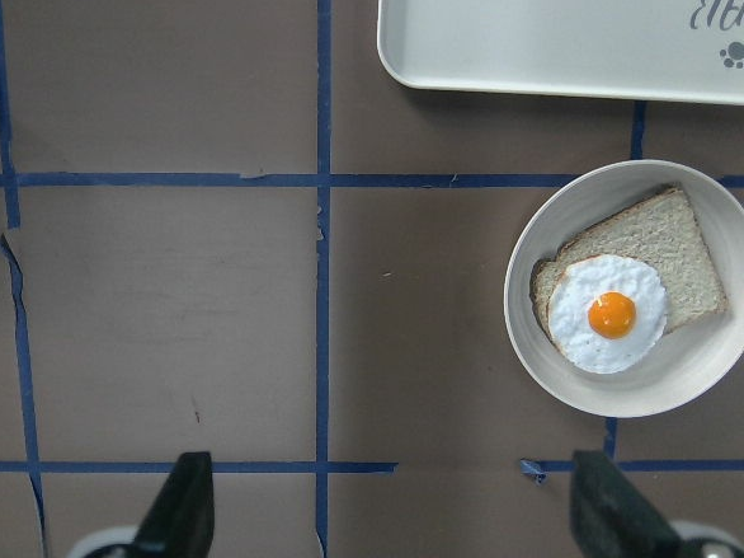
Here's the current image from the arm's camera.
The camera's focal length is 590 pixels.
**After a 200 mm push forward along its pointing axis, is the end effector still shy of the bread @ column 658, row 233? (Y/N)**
Y.

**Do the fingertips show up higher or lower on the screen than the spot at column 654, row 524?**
Higher.

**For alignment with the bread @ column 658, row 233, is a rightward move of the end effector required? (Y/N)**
Y.

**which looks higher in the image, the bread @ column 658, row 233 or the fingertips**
The bread @ column 658, row 233.

